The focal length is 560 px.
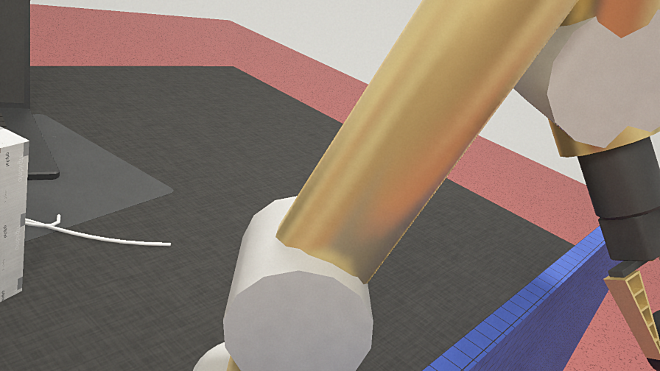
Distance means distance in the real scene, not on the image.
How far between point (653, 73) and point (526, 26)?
14.9cm

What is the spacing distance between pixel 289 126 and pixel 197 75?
330mm

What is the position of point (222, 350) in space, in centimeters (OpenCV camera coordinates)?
(-10.0, 15.5, 52.6)

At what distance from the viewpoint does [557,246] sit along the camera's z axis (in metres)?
1.043

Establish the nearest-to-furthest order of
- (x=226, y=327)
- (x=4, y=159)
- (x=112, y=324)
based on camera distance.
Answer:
(x=226, y=327) → (x=4, y=159) → (x=112, y=324)

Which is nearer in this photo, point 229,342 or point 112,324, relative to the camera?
point 229,342

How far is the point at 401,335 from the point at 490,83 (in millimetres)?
409

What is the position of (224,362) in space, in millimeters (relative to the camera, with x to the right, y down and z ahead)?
(-96, 162, 513)

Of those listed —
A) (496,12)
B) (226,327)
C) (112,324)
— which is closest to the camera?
(496,12)

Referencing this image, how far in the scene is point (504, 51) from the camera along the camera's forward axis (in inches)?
13.37

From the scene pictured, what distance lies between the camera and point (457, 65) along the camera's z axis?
34.3 centimetres

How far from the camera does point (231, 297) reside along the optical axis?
0.404 m

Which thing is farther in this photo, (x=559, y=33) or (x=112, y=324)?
(x=112, y=324)

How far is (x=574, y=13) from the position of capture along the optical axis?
408 millimetres

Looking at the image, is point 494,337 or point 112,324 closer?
point 494,337

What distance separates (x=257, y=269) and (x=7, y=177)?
0.266 metres

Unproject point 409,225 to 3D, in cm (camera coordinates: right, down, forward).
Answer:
(5.8, 2.9, 41.2)

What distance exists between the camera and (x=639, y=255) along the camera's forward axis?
1.519ft

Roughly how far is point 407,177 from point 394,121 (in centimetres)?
3.8

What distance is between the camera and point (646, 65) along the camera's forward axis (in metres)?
0.415

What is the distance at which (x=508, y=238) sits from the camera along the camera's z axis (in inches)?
39.94

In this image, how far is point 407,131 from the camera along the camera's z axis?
0.361 metres
